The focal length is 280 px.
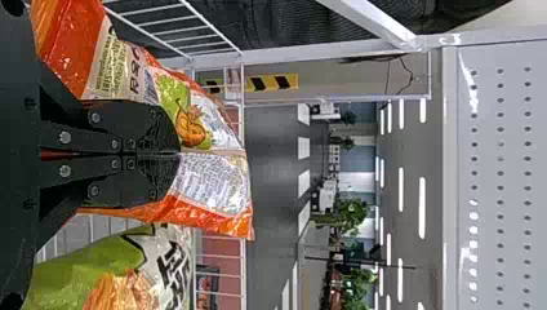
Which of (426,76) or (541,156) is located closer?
(541,156)

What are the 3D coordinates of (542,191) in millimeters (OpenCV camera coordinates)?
(292, 41, 301)

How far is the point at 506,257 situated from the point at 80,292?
16.39 inches

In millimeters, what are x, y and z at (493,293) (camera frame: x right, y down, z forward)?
(249, 159, 314)

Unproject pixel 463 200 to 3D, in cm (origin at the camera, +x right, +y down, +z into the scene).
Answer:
(21.7, 5.4, 31.6)

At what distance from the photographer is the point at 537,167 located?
0.984ft

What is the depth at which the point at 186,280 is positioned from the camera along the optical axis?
328 mm

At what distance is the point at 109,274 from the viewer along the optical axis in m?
0.230

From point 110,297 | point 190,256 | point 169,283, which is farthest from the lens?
point 190,256

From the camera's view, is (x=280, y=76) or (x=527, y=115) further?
(x=280, y=76)

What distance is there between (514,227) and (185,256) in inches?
14.79

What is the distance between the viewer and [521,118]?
30.1 centimetres

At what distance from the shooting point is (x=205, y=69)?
0.402 meters

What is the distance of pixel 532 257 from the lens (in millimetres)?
306

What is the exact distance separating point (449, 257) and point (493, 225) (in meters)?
0.060

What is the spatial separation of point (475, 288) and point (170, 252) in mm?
348

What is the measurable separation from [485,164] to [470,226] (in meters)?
0.072

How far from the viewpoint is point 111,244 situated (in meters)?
0.251

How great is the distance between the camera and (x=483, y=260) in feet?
1.031

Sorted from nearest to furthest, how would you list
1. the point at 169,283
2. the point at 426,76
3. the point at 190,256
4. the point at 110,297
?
1. the point at 110,297
2. the point at 169,283
3. the point at 190,256
4. the point at 426,76

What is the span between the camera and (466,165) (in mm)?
315

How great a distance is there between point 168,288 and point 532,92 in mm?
444
